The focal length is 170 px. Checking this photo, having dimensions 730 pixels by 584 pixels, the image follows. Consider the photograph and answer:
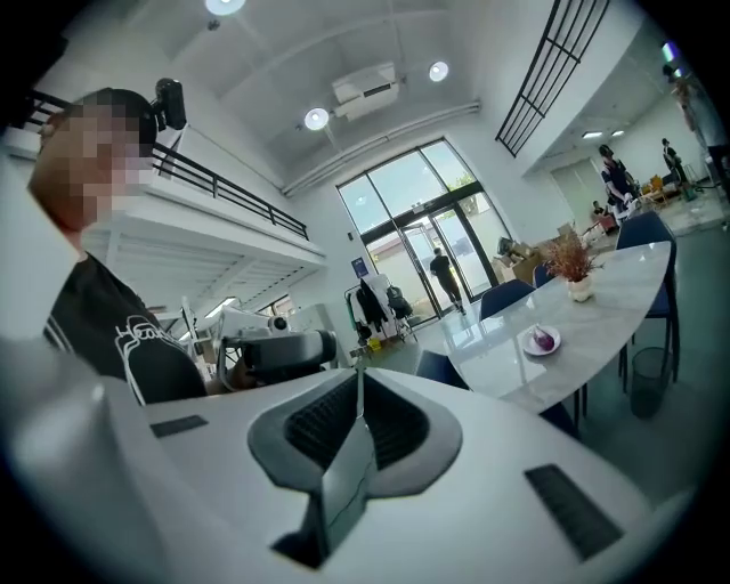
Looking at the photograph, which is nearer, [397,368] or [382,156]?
[397,368]

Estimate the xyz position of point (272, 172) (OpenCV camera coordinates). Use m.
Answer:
(-2.263, -2.867, 3.574)

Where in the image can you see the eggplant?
(545, 338)

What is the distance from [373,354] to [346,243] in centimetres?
267.4

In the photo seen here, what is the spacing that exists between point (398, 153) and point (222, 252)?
4.755 m

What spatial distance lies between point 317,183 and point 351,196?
3.496 ft

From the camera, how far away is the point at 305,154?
394.4 centimetres

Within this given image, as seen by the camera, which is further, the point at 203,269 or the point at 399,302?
the point at 399,302

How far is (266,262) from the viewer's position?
10.245 ft

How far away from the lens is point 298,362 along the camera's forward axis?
0.124m

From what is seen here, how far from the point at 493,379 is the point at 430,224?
13.878 feet

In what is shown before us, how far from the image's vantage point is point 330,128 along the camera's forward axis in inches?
129.42

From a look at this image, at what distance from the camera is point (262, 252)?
7.629ft

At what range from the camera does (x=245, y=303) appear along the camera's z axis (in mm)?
4628

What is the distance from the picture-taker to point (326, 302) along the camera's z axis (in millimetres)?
4218

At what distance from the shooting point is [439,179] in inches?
151.39

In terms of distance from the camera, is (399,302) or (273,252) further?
(399,302)

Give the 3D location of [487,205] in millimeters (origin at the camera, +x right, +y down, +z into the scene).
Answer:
(3203, -2076, 3603)
